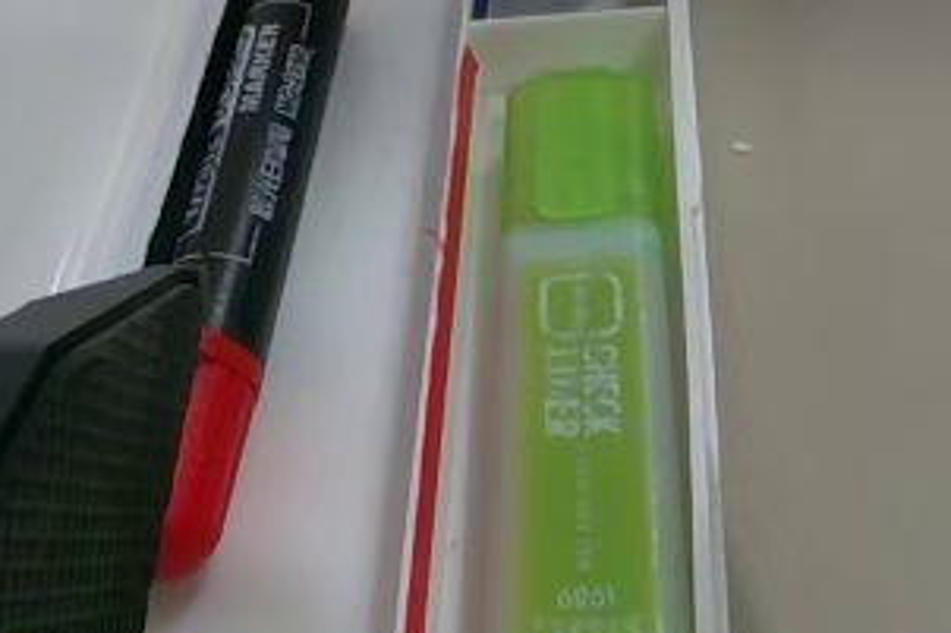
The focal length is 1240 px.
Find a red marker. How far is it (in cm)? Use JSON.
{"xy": [240, 228], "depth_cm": 19.5}
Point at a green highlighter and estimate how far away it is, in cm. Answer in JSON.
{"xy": [584, 420], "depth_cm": 17.5}
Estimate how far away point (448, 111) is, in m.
0.232
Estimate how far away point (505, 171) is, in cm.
21.3
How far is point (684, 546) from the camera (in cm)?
16.0
